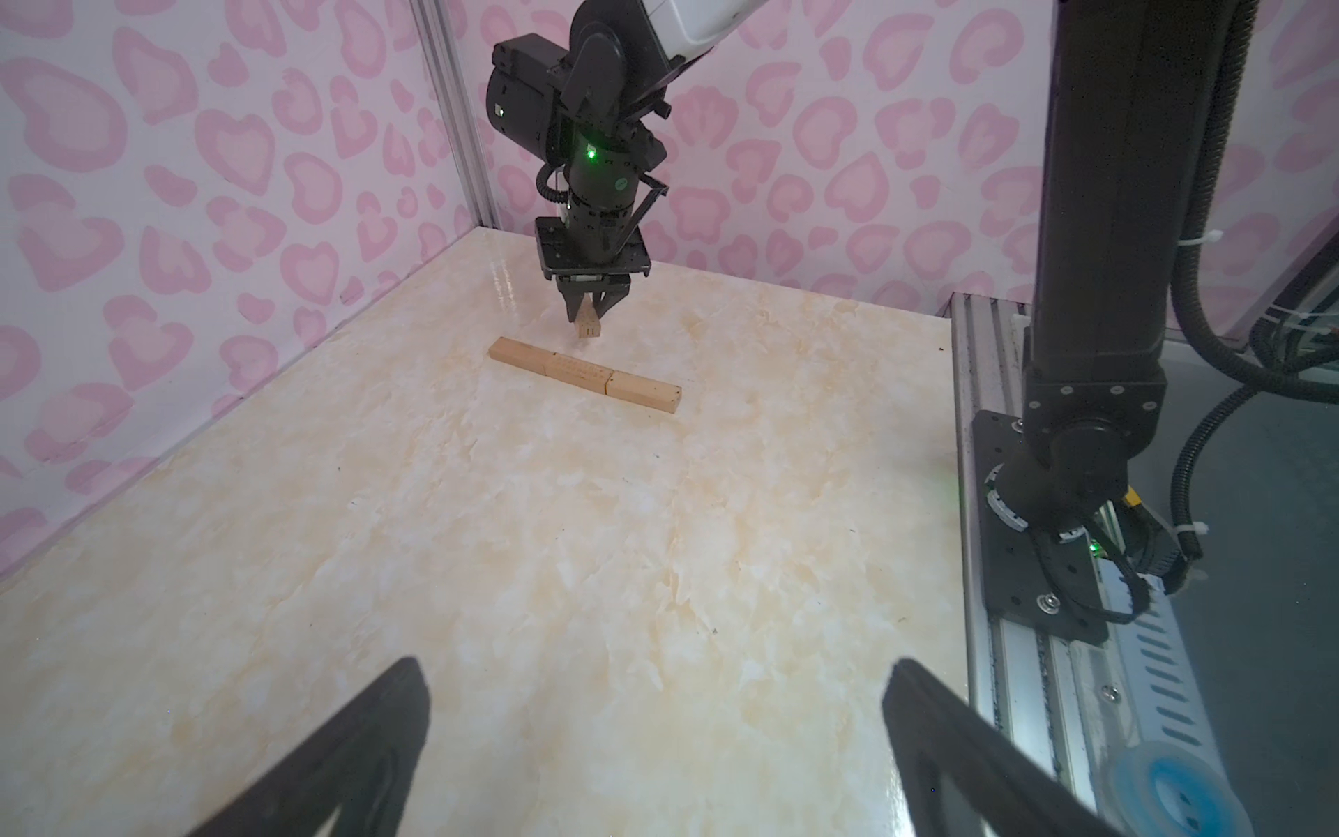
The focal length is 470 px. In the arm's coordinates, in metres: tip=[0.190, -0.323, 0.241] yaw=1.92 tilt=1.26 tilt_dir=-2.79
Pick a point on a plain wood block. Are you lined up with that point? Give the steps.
Plain wood block: pixel (569, 370)
Where the gripper would land if it went straight down: (667, 836)
Offset right in the image ≈ -0.096 m
Offset up in the image ≈ 0.359 m
Image right, in the arm's axes = (cos(yaw), sin(yaw)) = (cos(1.92), sin(1.92)) = (-0.342, 0.940)
Image up, in the arm's axes = (-sin(yaw), cos(yaw)) = (-0.940, -0.342)
Move = offset right × image right + offset up × image up = -0.096 × (-0.342, 0.940) + 0.359 × (-0.940, -0.342) = (-0.305, -0.213) m
Target = tip + move = (0.190, -0.323) + (-0.305, -0.213) = (-0.115, -0.536) m
Length of the move = √((-0.305)² + (-0.213)²) = 0.372 m
Lined up (within 0.02 m)? 0.372 ≥ 0.02, so no
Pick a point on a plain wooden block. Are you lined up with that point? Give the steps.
Plain wooden block: pixel (630, 388)
Where the gripper would land if it went straight down: (667, 836)
Offset right in the image ≈ -0.030 m
Offset up in the image ≈ 0.331 m
Image right, in the arm's axes = (cos(yaw), sin(yaw)) = (cos(1.92), sin(1.92)) = (-0.342, 0.940)
Image up, in the arm's axes = (-sin(yaw), cos(yaw)) = (-0.940, -0.342)
Move = offset right × image right + offset up × image up = -0.030 × (-0.342, 0.940) + 0.331 × (-0.940, -0.342) = (-0.301, -0.141) m
Target = tip + move = (0.190, -0.323) + (-0.301, -0.141) = (-0.111, -0.464) m
Length of the move = √((-0.301)² + (-0.141)²) = 0.332 m
Lined up (within 0.02 m)? 0.332 ≥ 0.02, so no
